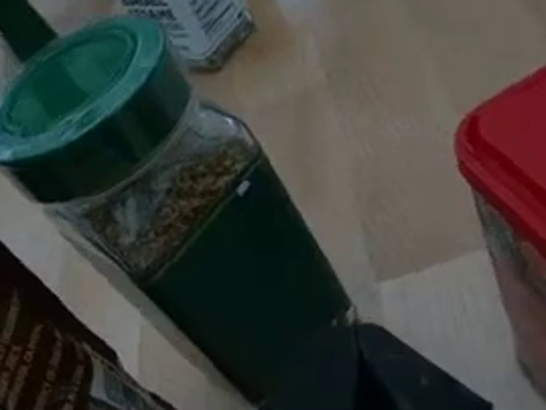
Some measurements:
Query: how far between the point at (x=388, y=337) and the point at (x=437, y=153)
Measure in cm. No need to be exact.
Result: 15 cm
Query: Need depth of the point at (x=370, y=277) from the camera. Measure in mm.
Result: 209 mm
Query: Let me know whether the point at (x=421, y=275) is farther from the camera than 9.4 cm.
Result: yes
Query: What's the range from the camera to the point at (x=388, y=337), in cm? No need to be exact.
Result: 10 cm
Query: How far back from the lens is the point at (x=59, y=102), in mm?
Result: 134 mm
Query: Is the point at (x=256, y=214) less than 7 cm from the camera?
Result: no
